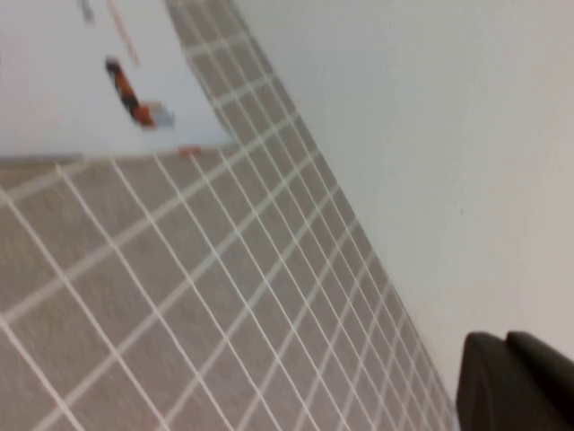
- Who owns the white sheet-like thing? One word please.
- Unknown
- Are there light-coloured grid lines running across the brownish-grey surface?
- Yes, there are.
- What distance separates the point at column 54, row 82 from the camera? No need to be exact.
- 0.29 m
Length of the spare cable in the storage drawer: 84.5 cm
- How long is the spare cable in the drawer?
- 84.5 cm
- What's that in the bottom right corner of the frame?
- It's a dark, blurry object, probably part of the gripper.
